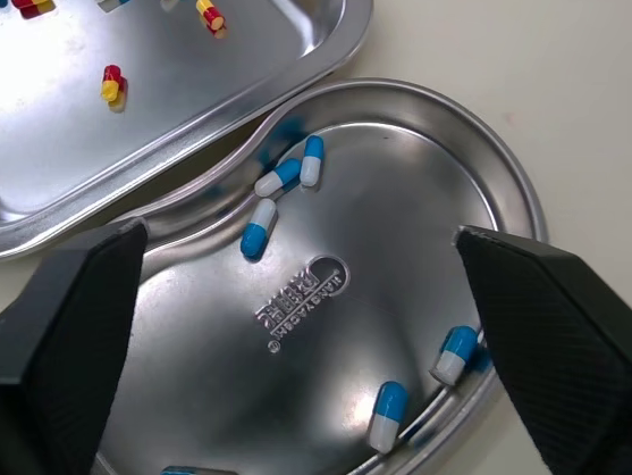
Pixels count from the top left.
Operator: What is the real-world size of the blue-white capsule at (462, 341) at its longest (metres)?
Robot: Approximately 0.020 metres
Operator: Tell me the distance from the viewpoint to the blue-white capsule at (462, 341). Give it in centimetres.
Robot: Approximately 14.1 centimetres
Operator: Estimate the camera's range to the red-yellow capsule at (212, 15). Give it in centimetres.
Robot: Approximately 21.6 centimetres
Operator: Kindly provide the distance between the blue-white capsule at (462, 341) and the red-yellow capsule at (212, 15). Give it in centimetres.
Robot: Approximately 17.9 centimetres
